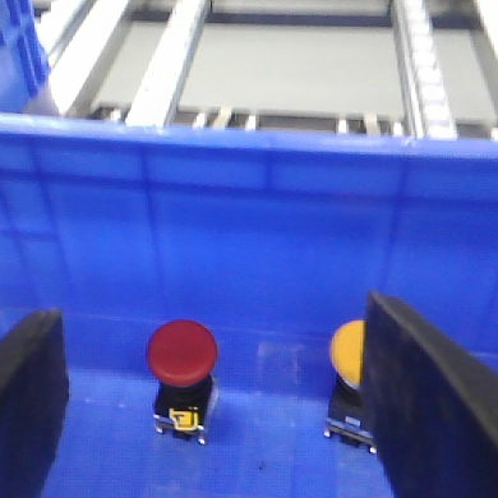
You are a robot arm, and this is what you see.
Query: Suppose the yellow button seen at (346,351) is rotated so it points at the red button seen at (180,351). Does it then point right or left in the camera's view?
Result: left
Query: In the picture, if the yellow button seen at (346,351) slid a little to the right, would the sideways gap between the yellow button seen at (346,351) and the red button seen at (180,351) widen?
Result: yes
